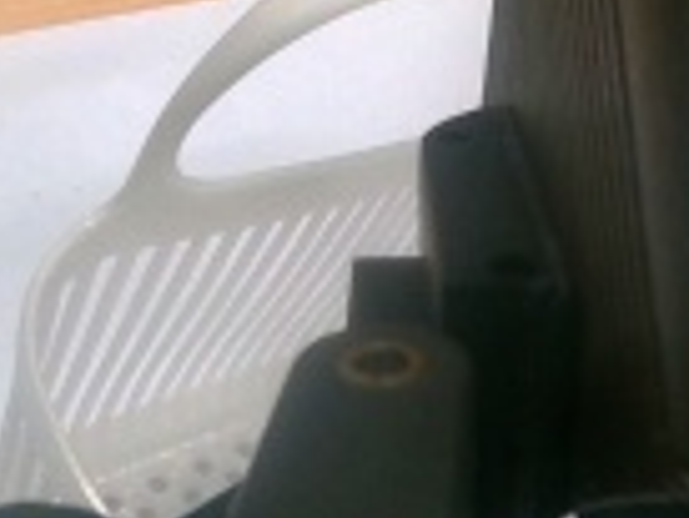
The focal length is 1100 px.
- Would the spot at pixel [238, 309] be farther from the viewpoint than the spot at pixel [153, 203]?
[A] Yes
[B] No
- [A]
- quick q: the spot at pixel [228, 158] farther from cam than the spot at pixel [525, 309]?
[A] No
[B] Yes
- [B]
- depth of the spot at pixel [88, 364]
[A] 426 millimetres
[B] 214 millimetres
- [B]
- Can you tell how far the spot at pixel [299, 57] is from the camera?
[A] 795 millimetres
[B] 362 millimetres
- [B]
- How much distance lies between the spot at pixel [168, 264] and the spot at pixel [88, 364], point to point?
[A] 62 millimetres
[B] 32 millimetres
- [B]
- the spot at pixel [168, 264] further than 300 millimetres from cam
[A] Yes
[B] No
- [B]
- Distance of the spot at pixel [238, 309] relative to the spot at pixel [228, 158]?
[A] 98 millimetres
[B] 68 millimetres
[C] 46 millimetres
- [A]
